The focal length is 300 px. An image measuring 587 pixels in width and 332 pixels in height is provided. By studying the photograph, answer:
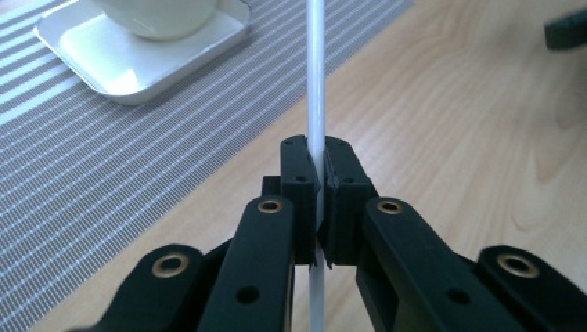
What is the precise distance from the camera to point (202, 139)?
0.216m

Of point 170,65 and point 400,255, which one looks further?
point 170,65

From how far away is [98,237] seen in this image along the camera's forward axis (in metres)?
0.179

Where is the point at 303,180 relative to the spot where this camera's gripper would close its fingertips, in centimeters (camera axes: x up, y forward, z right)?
(-0.9, -2.2, -0.2)

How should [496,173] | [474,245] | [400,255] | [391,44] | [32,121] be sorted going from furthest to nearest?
[391,44] > [32,121] > [496,173] > [474,245] > [400,255]

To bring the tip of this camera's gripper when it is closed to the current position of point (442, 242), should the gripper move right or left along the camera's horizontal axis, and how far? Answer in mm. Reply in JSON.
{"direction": "right", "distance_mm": 27}

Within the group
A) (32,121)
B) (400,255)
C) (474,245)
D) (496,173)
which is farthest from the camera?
(32,121)

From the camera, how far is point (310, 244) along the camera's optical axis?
86mm

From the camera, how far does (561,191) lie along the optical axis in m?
0.193

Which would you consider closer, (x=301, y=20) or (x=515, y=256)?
(x=515, y=256)

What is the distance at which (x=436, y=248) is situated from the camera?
62 mm

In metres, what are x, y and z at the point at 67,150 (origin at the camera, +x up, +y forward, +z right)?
(0.011, 0.212, -0.161)

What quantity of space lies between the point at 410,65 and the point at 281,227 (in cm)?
23.6

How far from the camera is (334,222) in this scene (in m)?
0.084

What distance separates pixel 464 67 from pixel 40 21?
0.371m

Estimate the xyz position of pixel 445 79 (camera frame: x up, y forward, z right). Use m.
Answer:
(0.072, 0.247, 0.125)

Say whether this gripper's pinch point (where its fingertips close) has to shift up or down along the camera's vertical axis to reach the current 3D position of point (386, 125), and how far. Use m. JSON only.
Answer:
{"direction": "up", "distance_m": 0.026}

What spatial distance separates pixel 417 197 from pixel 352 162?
0.119 meters

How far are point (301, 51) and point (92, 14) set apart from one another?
0.683 ft

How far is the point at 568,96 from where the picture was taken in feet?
0.776

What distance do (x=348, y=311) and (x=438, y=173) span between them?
10.8 cm

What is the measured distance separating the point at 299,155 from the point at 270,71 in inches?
6.84

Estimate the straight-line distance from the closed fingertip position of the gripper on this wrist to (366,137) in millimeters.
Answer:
120

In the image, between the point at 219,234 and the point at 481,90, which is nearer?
the point at 219,234

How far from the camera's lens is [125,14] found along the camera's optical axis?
229 millimetres

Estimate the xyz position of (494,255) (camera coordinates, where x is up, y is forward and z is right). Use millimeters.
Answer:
(-18, 62, 42)

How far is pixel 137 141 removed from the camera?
216 mm
